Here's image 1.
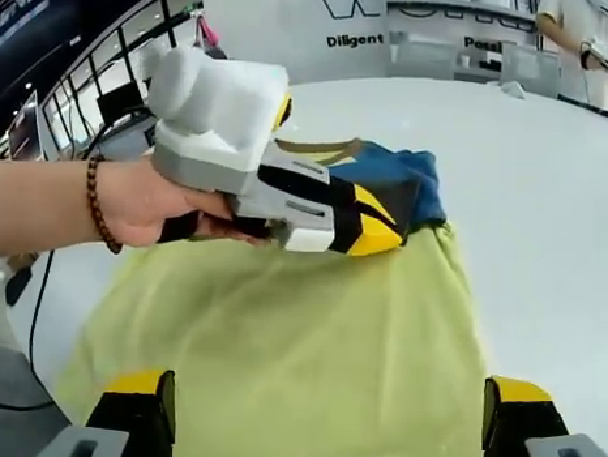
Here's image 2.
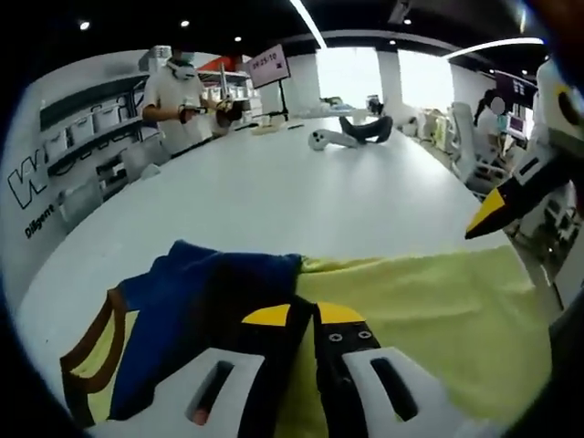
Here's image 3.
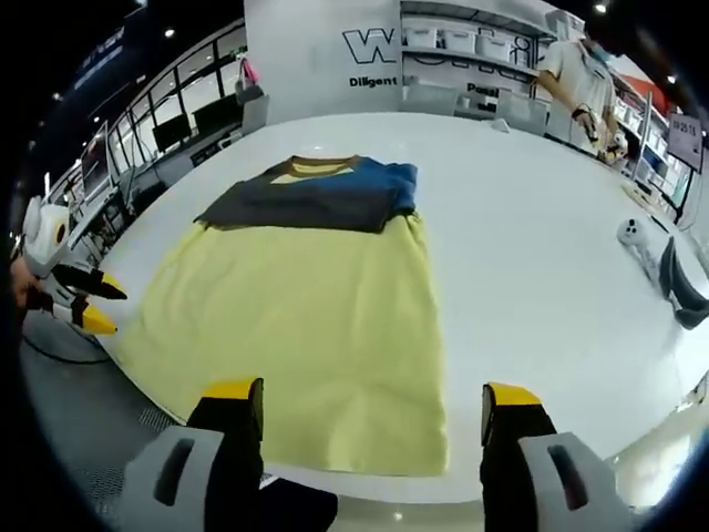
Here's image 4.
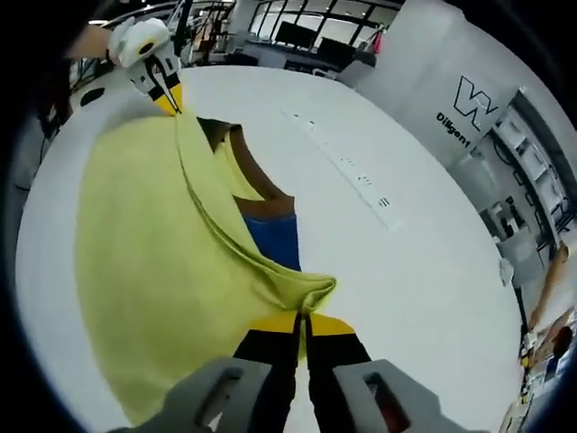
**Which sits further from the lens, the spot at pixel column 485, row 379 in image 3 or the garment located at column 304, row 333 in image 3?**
The garment located at column 304, row 333 in image 3

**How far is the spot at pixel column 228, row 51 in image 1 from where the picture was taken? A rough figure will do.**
229 centimetres

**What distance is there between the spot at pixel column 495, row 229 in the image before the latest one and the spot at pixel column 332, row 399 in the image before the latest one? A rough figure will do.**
25 centimetres

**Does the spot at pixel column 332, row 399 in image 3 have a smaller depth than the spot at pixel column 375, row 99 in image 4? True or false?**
True

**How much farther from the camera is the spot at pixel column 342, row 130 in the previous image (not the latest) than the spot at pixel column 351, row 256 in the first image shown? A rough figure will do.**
40 centimetres

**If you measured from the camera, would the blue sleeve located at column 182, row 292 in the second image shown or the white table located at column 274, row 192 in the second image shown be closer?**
The blue sleeve

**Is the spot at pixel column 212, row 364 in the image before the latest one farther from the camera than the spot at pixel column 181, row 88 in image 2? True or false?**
False

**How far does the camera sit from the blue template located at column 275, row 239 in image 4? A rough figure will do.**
16 centimetres

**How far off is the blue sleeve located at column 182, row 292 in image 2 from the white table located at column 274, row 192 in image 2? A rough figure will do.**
20 centimetres

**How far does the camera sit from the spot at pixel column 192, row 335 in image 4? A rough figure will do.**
10 centimetres

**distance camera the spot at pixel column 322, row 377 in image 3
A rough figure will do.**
15 centimetres

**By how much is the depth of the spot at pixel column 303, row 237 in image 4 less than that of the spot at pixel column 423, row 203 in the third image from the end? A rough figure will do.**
4 centimetres

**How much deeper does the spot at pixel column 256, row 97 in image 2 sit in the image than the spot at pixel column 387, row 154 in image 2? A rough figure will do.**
355 centimetres

